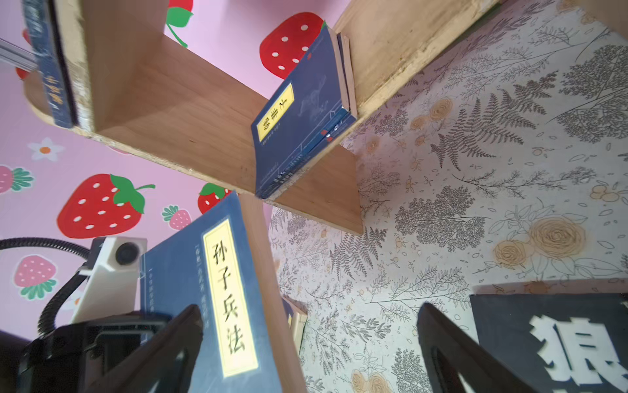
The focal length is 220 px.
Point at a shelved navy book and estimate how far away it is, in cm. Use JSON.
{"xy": [308, 112], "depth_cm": 24.9}
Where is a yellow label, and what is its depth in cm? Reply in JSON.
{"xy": [238, 358], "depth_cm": 13.3}
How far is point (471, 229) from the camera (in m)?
0.29
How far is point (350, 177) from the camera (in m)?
0.50
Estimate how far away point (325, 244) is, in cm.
52.9
